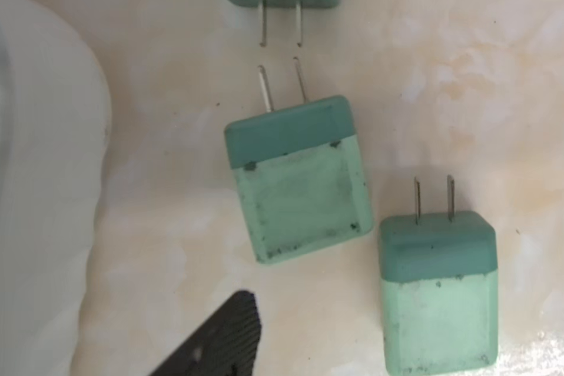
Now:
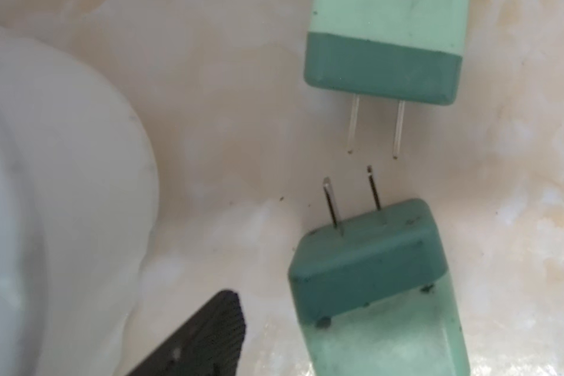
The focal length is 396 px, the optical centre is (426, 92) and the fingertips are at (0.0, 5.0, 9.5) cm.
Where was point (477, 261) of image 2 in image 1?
[390, 135]
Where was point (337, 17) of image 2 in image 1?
out of view
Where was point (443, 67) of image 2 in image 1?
out of view
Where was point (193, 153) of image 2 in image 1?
[139, 75]
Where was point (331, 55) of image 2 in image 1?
out of view
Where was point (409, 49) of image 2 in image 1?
out of view
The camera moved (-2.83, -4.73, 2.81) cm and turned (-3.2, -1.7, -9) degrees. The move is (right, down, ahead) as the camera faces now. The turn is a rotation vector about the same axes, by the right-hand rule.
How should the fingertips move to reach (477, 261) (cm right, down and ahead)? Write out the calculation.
Same point in image 1: (390, 135)
Lens distortion: small
Corrected for the turn = (390, 135) rotated by (3.2, 1.7, 9) degrees = (397, 108)
Parallax in y = 108 − 261 = -153 px
Pixels from centre = 108 − 92 = 16 px
Depth = (focal length × move down − pixels from centre × move ahead) / parallax = (396 × (-4.73) − 16 × 2.81) / (-153) = (-1873.08 − 44.96) / (-153) = -1918.04 / (-153) = 12.5 cm
Right of the camera ≈ 1.6 cm
Down from the camera ≈ 5.0 cm
From the fingertips = (right, down, depth) − fingertips = (1.6, 5.0, 12.5) − (0.0, 5.0, 9.5) = (1.6, 0.0, 3.0) cm
Is that point where the fingertips would close? no
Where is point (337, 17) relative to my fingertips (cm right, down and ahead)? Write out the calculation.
Same point in image 1: out of view, so can't triangulate
Depth ≈ 9.9 cm
Right of the camera ≈ -2.2 cm
Down from the camera ≈ -1.7 cm
From the fingertips = (right, down, depth) − fingertips = (-2.2, -1.7, 9.9) − (0.0, 5.0, 9.5) = (-2.2, -6.7, 0.4) cm
Is that point where the fingertips would close? no
